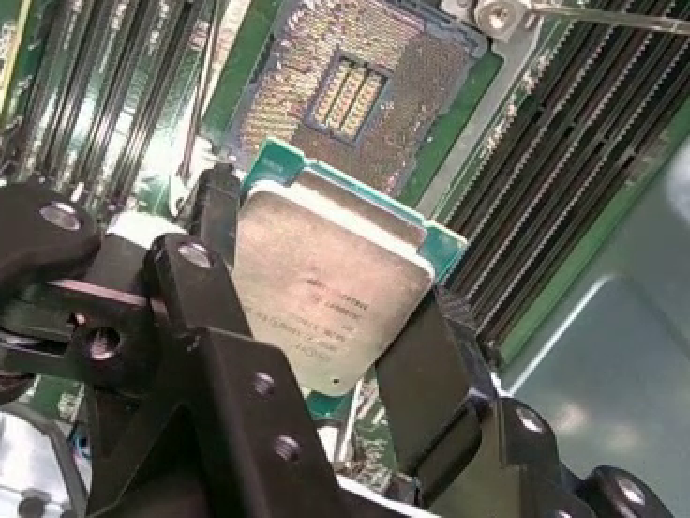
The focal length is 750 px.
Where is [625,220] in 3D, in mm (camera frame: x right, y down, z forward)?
(82, -11, 227)

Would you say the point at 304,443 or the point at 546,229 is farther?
the point at 546,229

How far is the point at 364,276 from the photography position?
0.151 meters

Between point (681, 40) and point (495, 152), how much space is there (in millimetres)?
52

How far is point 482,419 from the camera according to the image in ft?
0.408

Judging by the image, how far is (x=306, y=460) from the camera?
7.9 cm

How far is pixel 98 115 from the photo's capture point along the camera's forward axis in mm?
194

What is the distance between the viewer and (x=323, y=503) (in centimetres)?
7.4

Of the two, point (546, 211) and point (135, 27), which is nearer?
point (135, 27)

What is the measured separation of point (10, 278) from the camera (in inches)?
3.54

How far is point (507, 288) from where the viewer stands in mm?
231

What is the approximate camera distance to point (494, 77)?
202 mm

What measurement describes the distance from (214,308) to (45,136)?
4.67 inches

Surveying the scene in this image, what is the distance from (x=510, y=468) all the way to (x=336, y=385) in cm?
6.3

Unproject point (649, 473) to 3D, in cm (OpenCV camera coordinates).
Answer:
(7.3, 5.2, 18.3)

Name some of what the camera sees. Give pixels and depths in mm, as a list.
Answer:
- thin locking lever [668, 27]: 146 mm
- cpu [336, 295]: 152 mm

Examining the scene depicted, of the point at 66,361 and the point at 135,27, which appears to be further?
the point at 135,27
